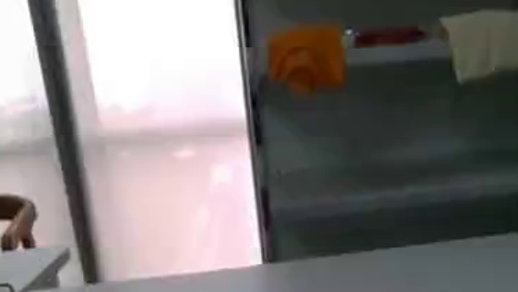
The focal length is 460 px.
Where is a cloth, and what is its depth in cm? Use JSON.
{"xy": [486, 32], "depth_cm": 110.8}
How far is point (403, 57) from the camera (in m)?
1.131
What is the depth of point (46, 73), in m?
1.628
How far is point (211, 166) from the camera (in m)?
1.715
